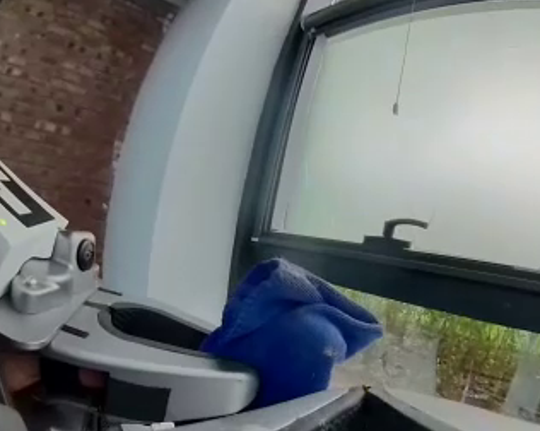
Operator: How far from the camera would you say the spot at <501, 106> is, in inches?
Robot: ~14.6 in
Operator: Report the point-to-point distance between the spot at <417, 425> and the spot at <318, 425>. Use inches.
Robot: ~1.3 in
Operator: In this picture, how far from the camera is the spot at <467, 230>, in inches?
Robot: ~15.6 in
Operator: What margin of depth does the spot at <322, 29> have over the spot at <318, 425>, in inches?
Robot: ~26.8 in
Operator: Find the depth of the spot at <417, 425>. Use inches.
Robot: ~2.1 in
